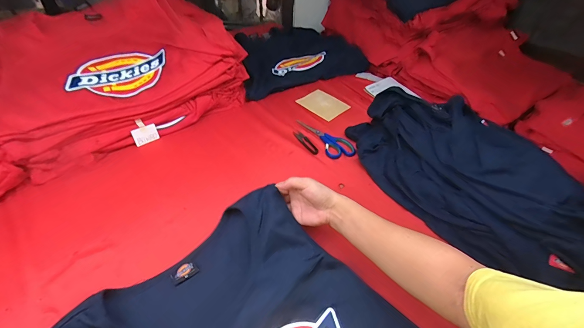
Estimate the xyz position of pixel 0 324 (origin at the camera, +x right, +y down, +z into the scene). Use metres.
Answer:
(-0.414, 0.228, 0.419)

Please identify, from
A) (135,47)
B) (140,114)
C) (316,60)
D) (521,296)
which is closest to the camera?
(521,296)

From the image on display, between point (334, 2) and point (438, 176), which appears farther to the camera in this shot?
point (334, 2)

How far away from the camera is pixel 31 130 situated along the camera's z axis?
1.820 feet

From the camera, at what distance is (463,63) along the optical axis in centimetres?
89.2

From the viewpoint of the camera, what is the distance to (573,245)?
1.514ft

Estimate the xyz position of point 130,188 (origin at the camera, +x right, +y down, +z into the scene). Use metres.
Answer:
(-0.334, 0.051, 0.613)

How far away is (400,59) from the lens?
0.94 metres

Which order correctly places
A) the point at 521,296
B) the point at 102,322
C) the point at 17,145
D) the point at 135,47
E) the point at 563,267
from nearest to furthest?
1. the point at 521,296
2. the point at 102,322
3. the point at 563,267
4. the point at 17,145
5. the point at 135,47

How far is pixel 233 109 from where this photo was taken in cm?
81.5

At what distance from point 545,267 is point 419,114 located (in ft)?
1.17

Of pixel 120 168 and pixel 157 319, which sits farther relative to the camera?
pixel 120 168

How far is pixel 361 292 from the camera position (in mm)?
460

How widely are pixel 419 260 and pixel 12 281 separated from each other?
0.60 metres

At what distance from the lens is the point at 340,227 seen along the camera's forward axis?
48.5cm

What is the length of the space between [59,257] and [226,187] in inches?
11.79

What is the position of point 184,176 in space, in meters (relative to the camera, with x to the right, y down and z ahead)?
(-0.238, 0.027, 0.653)

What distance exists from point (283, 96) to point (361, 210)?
20.71 inches

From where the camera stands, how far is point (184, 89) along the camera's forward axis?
2.355 feet

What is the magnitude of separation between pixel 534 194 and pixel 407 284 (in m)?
0.29

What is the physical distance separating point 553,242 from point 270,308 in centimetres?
45.6

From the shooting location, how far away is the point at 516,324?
26.5 centimetres

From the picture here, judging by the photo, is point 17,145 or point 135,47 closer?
point 17,145
